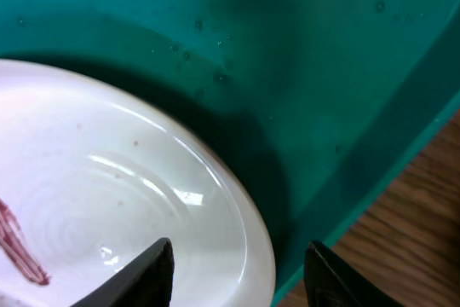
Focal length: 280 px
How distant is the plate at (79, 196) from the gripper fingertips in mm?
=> 79
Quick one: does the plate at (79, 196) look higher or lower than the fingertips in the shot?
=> higher
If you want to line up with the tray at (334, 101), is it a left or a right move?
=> right
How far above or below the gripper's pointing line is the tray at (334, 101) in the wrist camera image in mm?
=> up by 44
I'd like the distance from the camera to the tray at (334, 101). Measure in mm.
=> 107
